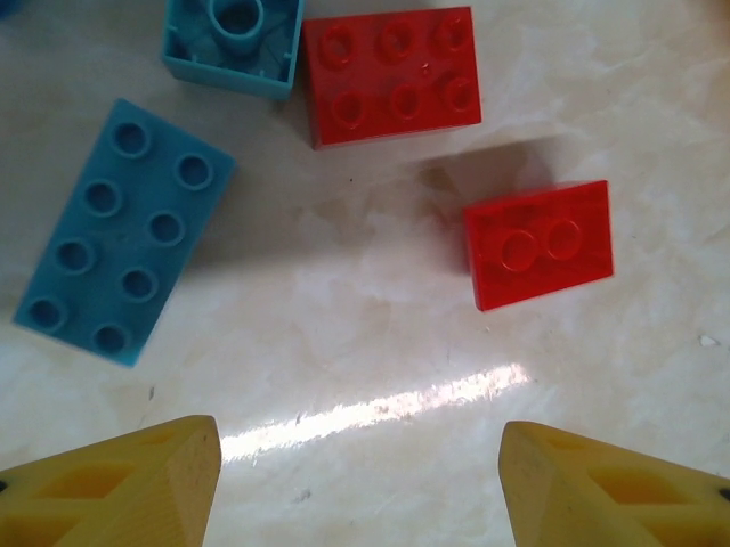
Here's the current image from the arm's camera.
> Work out how the tool tip must move in its own frame to touch the red lego at pixel (389,73). In centimeters, please.
0.7 cm to the right, 6.8 cm up and 6.5 cm forward
> Euclidean distance, fingertips → the blue brick at pixel (151,187)? In centimeters, please.
8.1 cm
